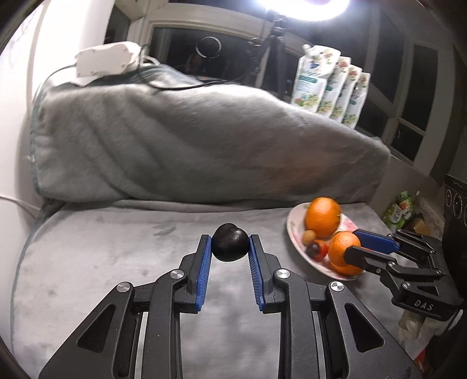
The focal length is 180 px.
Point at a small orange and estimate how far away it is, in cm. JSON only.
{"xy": [340, 243], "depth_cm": 14.4}
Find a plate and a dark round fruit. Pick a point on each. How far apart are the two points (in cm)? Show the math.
Plate: pixel (292, 227), depth: about 27.7 cm
Dark round fruit: pixel (230, 242), depth: about 11.2 cm
Offset across the image: about 10.4 cm
Depth offset = 27.7 - 11.2 = 16.5 cm
Total distance = sqrt(offset across the image^2 + depth offset^2) = sqrt(10.4^2 + 16.5^2) = 19.5 cm
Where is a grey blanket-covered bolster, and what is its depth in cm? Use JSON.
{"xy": [190, 152], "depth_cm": 23.6}
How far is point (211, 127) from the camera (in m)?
0.220
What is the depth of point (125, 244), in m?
0.213
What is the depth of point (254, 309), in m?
0.182
